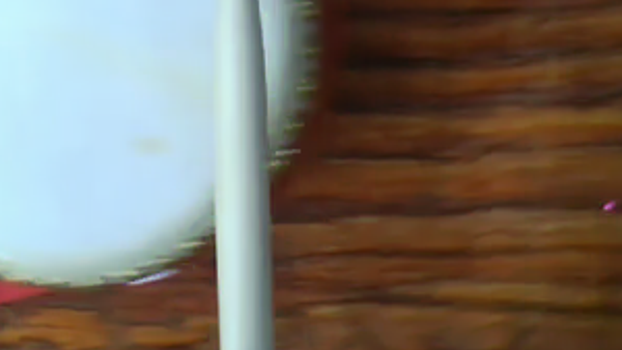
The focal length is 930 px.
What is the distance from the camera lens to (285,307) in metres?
0.43

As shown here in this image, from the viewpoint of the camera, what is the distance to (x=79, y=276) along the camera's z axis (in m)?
0.31

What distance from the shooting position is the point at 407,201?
421mm

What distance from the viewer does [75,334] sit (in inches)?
16.89

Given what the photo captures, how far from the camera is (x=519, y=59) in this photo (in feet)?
1.35

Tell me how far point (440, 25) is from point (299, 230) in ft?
0.36

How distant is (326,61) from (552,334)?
16.0 centimetres

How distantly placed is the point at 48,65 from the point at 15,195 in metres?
0.04

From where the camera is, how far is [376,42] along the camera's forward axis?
41.1cm

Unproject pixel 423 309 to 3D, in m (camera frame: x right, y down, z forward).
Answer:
(0.051, 0.061, 0.428)

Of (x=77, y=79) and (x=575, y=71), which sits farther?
(x=575, y=71)

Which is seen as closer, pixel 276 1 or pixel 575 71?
pixel 276 1

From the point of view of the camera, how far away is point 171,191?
30.5 centimetres

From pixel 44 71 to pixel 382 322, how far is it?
203 mm

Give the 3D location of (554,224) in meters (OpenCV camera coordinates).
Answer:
(0.108, 0.022, 0.422)

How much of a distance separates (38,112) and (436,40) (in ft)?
0.61

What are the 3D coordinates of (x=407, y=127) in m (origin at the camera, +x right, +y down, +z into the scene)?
(0.043, -0.021, 0.416)

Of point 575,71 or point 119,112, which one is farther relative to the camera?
point 575,71

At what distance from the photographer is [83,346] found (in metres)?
0.43

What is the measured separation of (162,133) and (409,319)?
176 millimetres

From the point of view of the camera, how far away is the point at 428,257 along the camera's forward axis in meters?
0.42
